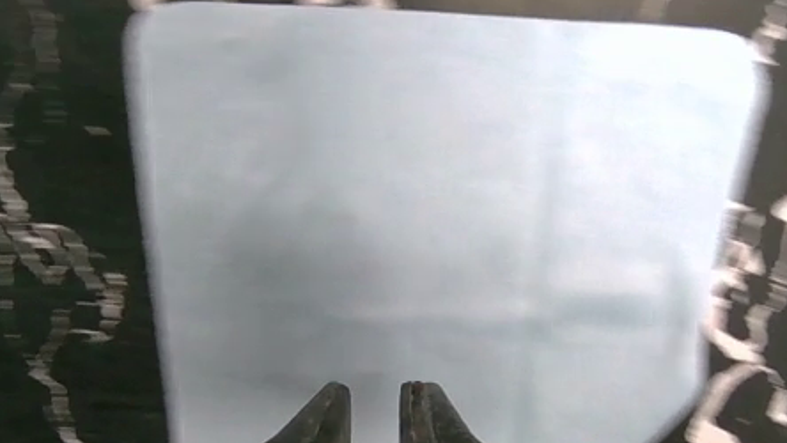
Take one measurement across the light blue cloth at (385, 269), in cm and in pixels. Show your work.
True size ≈ 13.7 cm
Edge pixels: (149, 257), (708, 286)
Size in pixels = √((708 − 149)² + (286 − 257)²) = 560 px
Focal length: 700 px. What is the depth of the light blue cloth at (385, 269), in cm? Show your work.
Depth = focal length × true size / size in pixels = 700 × 13.7 / 560 = 17.1 cm
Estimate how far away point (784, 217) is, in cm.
16.9
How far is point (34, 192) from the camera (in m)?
0.156
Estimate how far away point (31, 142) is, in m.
0.152
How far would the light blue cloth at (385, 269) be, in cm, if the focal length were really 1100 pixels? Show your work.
Depth = focal length × true size / size in pixels = 1100 × 13.7 / 560 = 26.9 cm
